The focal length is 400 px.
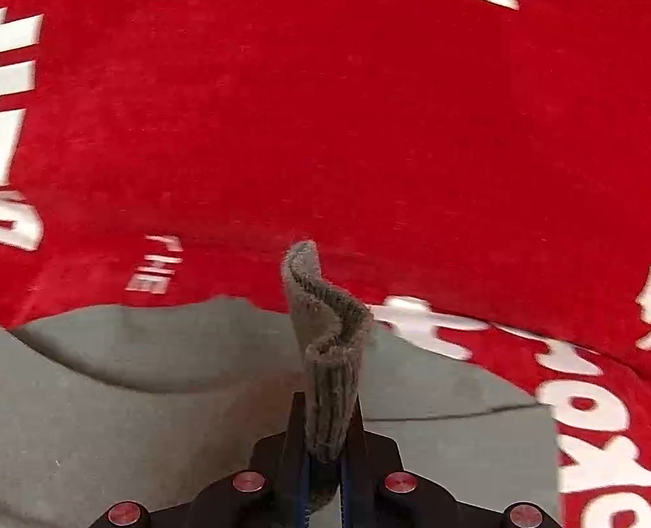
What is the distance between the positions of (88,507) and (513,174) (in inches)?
15.18

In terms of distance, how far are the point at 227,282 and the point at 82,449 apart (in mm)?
206

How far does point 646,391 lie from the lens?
1.263ft

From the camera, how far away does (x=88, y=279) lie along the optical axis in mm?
355

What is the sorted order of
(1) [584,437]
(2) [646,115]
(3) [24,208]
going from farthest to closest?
(3) [24,208], (1) [584,437], (2) [646,115]

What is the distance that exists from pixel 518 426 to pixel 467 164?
21.6cm

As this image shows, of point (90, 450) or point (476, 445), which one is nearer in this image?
point (90, 450)

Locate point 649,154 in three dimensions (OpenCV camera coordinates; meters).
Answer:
(0.297, -0.110, 0.272)

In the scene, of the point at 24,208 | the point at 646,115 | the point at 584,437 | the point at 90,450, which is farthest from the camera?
the point at 24,208

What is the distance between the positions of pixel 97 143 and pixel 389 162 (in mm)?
249

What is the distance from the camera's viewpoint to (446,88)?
0.265 metres

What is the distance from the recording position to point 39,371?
0.814ft

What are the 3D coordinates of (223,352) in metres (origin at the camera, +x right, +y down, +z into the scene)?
(-0.081, 0.070, 0.305)

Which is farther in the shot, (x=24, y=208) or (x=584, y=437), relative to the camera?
(x=24, y=208)

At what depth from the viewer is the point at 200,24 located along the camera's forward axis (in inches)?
10.44

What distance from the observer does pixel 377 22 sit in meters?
0.251

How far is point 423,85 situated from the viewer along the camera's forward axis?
0.266m

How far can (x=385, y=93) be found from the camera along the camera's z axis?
270 mm

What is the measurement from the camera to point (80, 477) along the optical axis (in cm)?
19.9

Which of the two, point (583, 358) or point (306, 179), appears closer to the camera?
point (306, 179)

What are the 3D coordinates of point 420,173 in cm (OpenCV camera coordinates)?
(7.1, -6.9, 29.1)

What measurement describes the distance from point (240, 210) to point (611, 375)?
1.502ft

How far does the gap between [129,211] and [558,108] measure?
1.230ft
